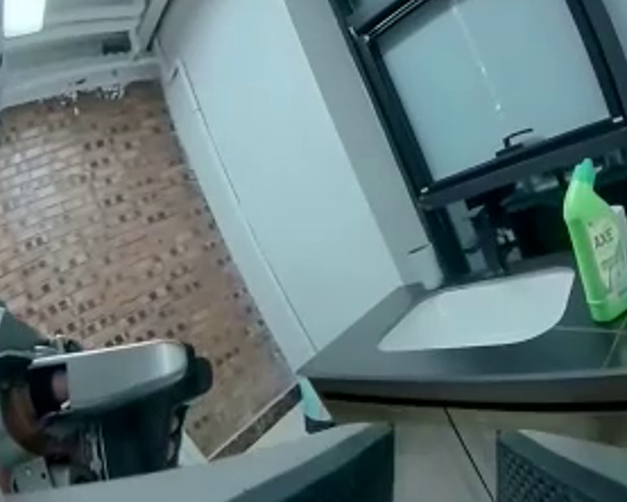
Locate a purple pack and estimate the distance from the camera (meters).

I can't find the purple pack in this picture.

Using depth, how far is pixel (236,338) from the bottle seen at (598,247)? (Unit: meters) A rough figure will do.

Around 2.2m.

